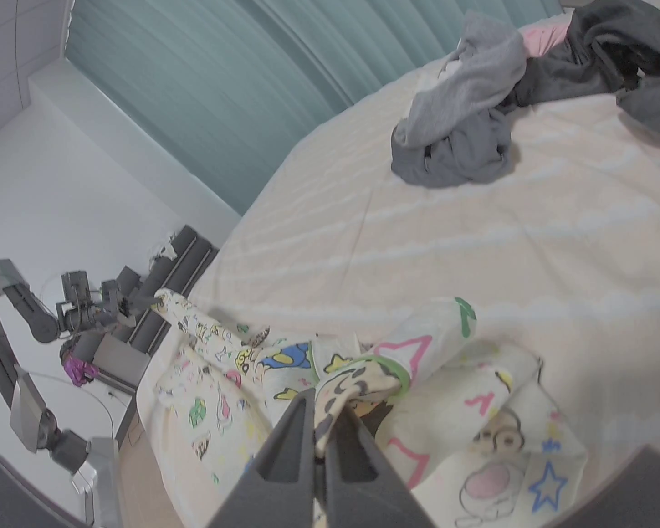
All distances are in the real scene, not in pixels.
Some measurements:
Query: Any idea how far point (429, 213) is from point (208, 210)? Reply in plain English.
Result: Just about 2.306 metres.
Query: Next: point (429, 213) or point (321, 226), which is closer to the camera? Reply in plain English.
Result: It looks like point (429, 213) is nearer.
Query: Distance of point (215, 352) from the lens? Reply in plain English.
Result: I'd estimate 0.311 metres.
Query: Tell me: point (425, 223) or point (151, 288), which is nearer the camera? Reply in plain English.
Result: That would be point (425, 223).
Query: How much is the distance from point (151, 288) to point (425, 223)? Reply in plain English.
Result: Estimated: 2.109 metres.
